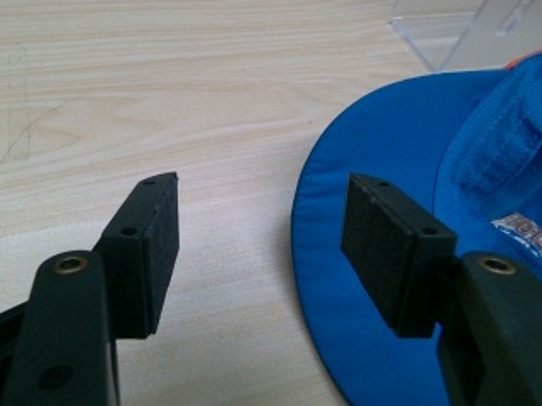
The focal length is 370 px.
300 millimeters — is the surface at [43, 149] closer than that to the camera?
yes
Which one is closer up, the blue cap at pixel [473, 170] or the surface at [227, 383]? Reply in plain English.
Closer: the surface at [227, 383]
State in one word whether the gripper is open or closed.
Open
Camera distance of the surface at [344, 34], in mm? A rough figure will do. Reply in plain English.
Depth: 261 millimeters.
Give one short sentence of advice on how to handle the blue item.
Grip it gently by the edge so the fabric keeps its shape.
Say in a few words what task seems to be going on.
Picking up a blue cap
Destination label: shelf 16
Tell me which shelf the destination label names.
Shelf 16
